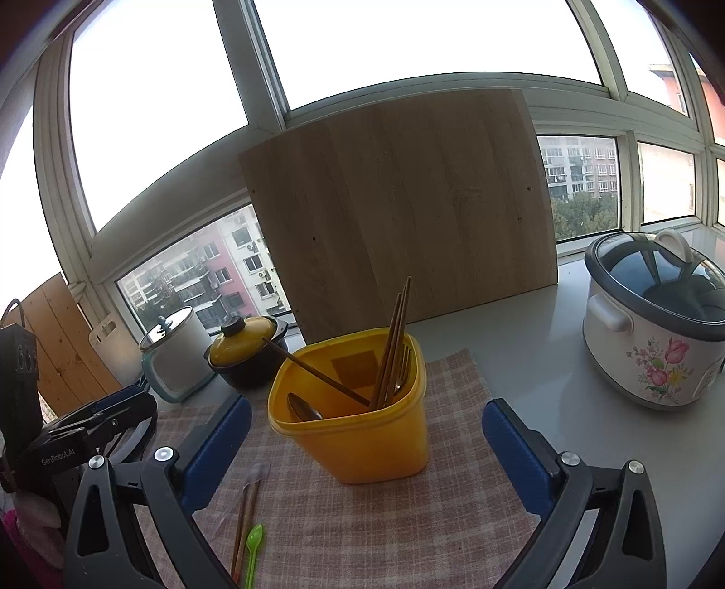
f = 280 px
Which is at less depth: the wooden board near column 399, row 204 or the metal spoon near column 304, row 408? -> the metal spoon
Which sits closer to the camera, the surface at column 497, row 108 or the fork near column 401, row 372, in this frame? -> the fork near column 401, row 372
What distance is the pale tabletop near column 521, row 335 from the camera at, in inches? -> 16.1 inches
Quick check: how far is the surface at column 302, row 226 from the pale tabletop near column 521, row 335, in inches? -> 16.4 inches
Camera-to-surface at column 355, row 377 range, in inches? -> 12.5 inches
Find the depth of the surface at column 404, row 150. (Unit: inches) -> 16.0 inches
